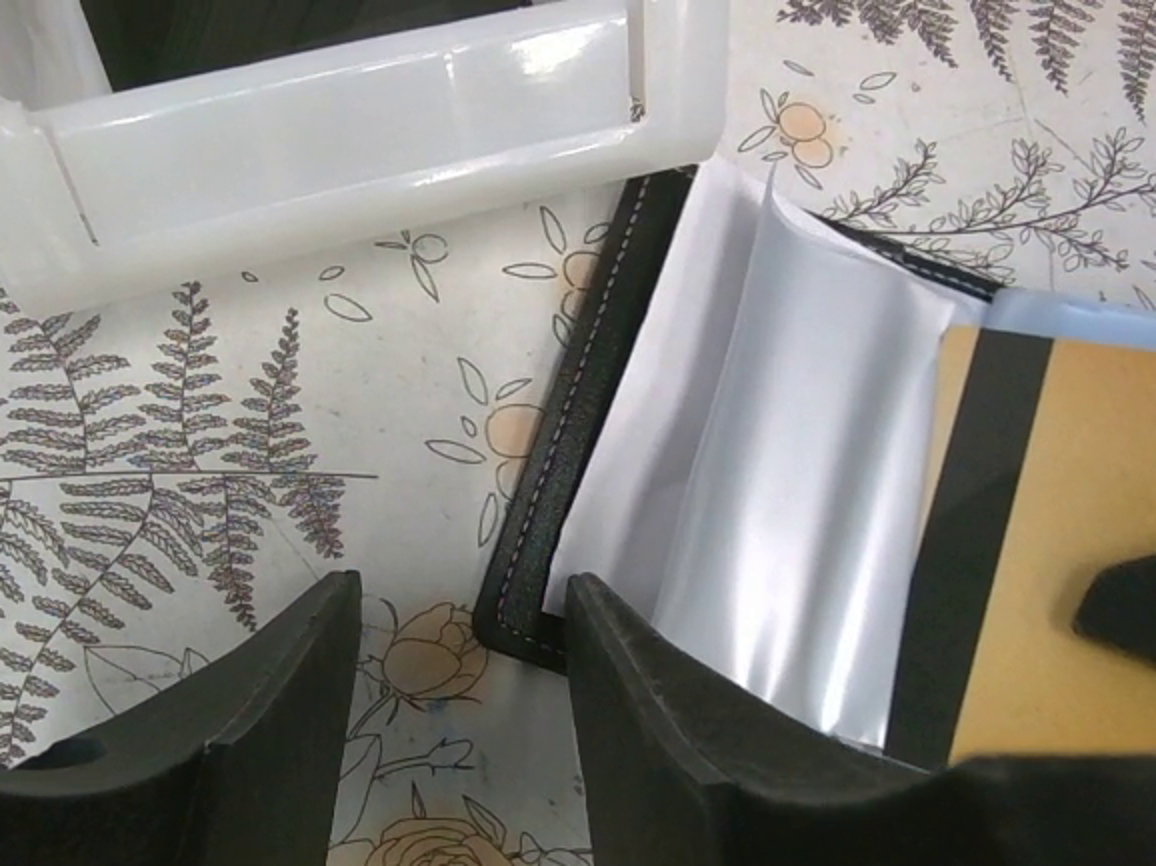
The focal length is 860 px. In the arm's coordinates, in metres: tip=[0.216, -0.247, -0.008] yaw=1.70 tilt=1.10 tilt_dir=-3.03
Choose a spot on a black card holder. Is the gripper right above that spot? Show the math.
Black card holder: pixel (519, 629)
Going straight down, the gripper lands at: (465, 599)
Gap right in the image ≈ 0.009 m
Gap up in the image ≈ -0.005 m
Image right, in the arm's axes = (cos(yaw), sin(yaw)) = (cos(1.70), sin(1.70)) = (-0.129, 0.992)
Image up, in the arm's axes = (-sin(yaw), cos(yaw)) = (-0.992, -0.129)
Move = gap right × image right + gap up × image up = 0.009 × (-0.129, 0.992) + (-0.005) × (-0.992, -0.129) = (0.004, 0.010) m
Goal = tip + move = (0.216, -0.247) + (0.004, 0.010) = (0.220, -0.237) m
Length of the move = √(0.004² + 0.010²) = 0.011 m
Lined up (within 0.02 m)? 0.011 < 0.02, so yes
